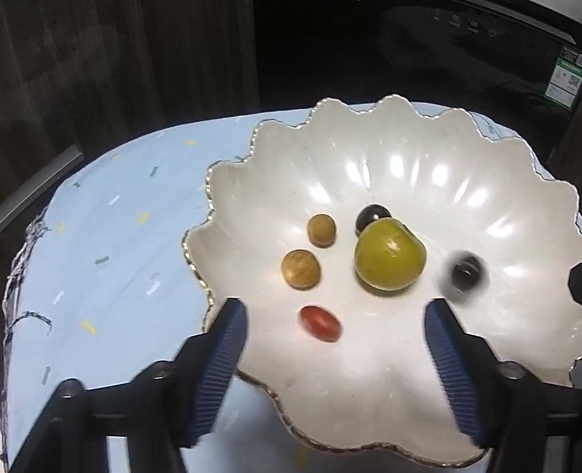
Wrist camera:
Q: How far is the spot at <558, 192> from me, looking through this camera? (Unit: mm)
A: 207 mm
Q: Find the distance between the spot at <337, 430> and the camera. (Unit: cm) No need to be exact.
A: 14 cm
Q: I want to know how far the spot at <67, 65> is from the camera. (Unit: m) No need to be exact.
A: 0.38 m
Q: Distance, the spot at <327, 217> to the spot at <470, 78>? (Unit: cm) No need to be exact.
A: 35 cm
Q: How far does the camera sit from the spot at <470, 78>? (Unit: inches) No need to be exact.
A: 16 in
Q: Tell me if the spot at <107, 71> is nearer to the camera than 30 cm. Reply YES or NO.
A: NO
